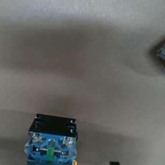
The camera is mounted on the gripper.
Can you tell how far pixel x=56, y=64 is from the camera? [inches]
~5.6 in.
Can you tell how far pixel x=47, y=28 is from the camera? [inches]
~5.4 in.
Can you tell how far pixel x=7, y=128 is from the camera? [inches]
~6.2 in.
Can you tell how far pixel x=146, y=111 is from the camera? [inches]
~6.2 in.
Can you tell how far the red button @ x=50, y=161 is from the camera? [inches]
~5.1 in.
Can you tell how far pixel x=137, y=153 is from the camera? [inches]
~6.6 in.
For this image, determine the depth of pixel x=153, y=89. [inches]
~6.0 in.
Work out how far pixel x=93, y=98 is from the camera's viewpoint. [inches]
~6.0 in.
